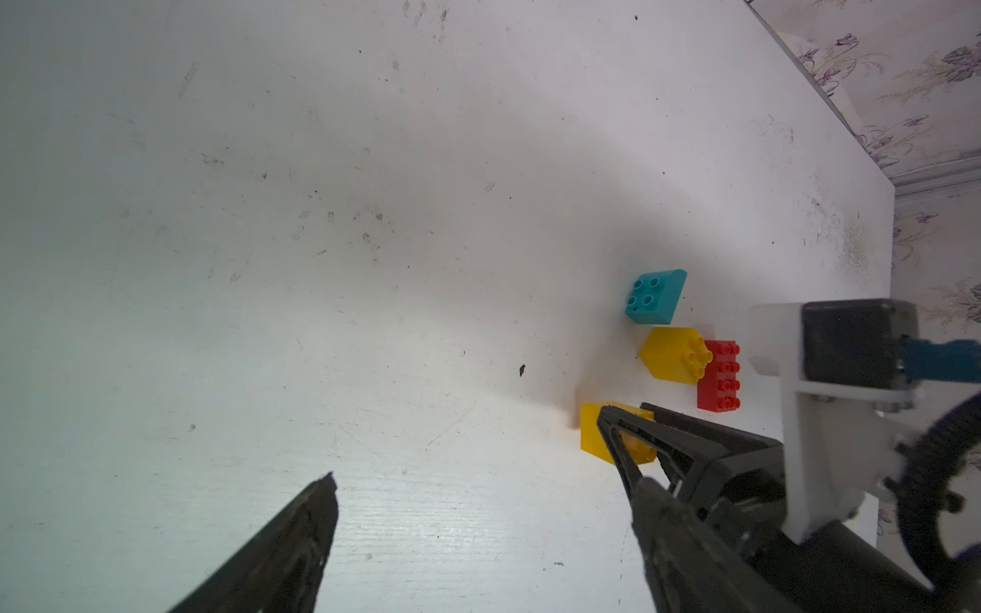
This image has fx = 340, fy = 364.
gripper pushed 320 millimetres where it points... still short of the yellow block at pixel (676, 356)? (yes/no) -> no
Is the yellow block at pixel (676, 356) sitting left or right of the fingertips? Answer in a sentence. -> Pretty sure it's right.
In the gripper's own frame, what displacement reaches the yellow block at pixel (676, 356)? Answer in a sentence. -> Go 156 millimetres right, 76 millimetres down and 170 millimetres forward.
